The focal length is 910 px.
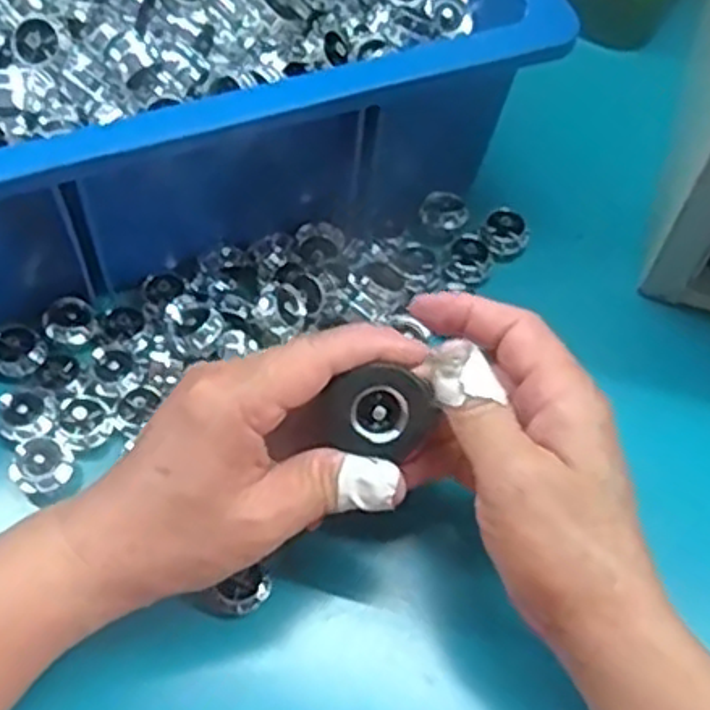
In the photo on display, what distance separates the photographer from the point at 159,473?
31.0cm

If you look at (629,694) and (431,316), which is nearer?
(629,694)

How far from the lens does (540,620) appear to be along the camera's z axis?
309mm

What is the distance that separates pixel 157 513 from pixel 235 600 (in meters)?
0.07

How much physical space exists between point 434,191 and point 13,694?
0.30 meters

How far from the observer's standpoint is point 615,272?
1.568 ft

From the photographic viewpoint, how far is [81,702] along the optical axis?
0.35 m

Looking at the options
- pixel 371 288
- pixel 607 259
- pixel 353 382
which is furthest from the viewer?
pixel 607 259

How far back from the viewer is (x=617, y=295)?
473 millimetres

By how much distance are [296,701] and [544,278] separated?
9.47 inches

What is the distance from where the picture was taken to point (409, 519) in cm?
39.1

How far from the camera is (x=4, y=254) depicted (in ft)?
1.40

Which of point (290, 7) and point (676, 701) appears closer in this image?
point (676, 701)

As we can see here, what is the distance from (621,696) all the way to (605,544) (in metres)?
0.05

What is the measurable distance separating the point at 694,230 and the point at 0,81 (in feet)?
0.99

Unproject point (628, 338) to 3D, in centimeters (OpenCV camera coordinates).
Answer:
(13.6, -0.7, 46.4)

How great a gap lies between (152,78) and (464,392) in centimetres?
18.9

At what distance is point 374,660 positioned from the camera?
1.210 ft

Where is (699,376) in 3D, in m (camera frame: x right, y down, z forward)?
(0.167, 0.011, 0.454)

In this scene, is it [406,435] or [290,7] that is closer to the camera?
[406,435]

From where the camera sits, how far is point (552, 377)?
1.081 ft

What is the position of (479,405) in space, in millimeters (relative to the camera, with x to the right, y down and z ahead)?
(44, 18, 327)

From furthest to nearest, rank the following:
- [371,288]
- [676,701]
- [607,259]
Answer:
[607,259], [371,288], [676,701]
